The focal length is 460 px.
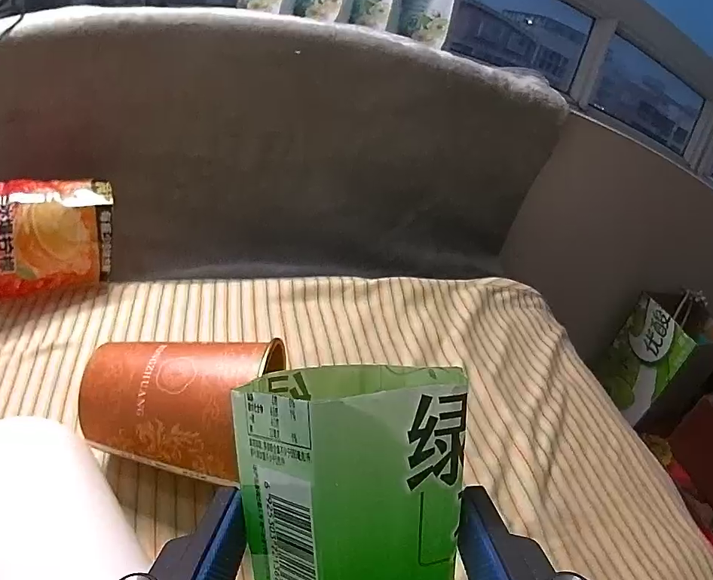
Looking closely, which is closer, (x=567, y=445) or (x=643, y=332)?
(x=567, y=445)

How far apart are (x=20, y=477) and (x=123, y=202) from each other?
269mm

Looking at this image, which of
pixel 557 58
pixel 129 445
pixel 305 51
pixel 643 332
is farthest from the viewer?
pixel 557 58

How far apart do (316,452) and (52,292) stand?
28.5 cm

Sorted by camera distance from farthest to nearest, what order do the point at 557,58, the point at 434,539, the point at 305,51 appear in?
the point at 557,58
the point at 305,51
the point at 434,539

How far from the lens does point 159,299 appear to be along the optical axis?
0.982ft

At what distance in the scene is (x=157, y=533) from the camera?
0.17m

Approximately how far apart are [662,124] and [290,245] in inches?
63.63

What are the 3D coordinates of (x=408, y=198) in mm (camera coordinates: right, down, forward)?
(46, -83, 415)

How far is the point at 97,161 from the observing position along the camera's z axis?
0.31m

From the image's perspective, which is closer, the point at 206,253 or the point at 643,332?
the point at 206,253

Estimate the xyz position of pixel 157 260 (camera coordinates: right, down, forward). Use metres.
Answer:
(-0.161, -0.029, 0.357)

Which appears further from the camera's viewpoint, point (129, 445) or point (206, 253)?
point (206, 253)

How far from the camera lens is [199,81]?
1.004 feet

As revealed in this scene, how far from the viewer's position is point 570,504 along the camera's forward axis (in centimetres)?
22.6

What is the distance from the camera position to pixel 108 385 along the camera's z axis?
0.17 metres

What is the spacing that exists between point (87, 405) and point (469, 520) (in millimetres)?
159

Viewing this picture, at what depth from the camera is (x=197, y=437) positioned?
161 millimetres

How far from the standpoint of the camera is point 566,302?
1.813ft

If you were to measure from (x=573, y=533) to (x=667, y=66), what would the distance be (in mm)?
1637

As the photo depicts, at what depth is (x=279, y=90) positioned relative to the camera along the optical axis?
32.9cm

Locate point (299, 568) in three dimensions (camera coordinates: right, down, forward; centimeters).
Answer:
(-1.3, 6.1, 8.9)

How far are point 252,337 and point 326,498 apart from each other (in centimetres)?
21.1
